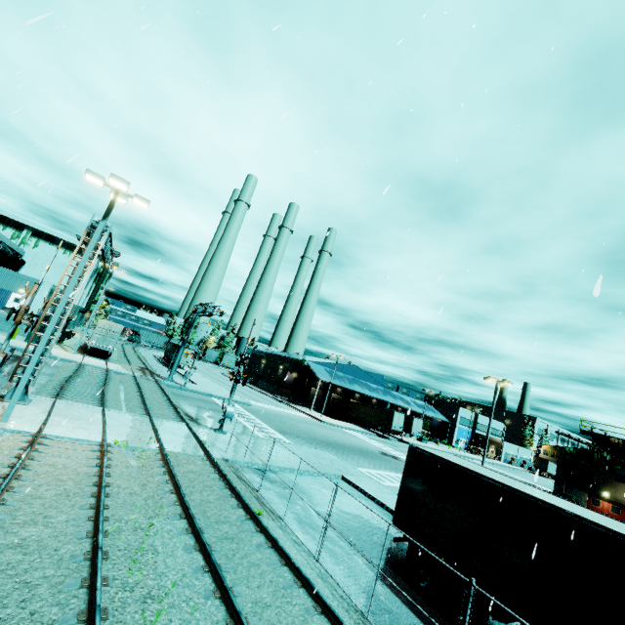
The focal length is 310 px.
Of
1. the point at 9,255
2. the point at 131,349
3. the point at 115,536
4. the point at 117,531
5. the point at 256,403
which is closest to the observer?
the point at 115,536

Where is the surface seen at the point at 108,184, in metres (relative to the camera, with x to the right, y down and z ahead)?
(-8.50, -5.36, 13.05)

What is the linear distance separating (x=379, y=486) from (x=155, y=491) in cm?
1334

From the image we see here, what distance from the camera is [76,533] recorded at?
6797 mm

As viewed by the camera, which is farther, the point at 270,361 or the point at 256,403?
the point at 270,361

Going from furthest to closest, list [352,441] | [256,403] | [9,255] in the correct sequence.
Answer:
[9,255]
[256,403]
[352,441]

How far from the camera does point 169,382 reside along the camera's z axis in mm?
33250

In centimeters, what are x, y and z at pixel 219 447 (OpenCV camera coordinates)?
(-485, 703, 1625)

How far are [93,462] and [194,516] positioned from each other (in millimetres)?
4348

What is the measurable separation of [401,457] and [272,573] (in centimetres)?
3087

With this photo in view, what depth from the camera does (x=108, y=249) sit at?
1911 cm

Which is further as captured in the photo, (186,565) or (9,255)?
(9,255)

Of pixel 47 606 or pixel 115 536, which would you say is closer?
pixel 47 606

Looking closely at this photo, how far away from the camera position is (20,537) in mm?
6227

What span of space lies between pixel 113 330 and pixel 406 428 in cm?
4412

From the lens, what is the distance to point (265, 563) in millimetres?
7867

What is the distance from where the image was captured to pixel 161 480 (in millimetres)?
10586

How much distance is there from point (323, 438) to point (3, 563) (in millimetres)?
27192

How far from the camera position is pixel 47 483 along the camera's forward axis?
328 inches

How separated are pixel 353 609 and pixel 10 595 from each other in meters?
6.69

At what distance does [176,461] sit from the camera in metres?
12.7

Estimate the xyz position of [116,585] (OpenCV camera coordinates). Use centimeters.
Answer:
(-363, 506, 579)

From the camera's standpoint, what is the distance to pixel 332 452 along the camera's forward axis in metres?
25.5
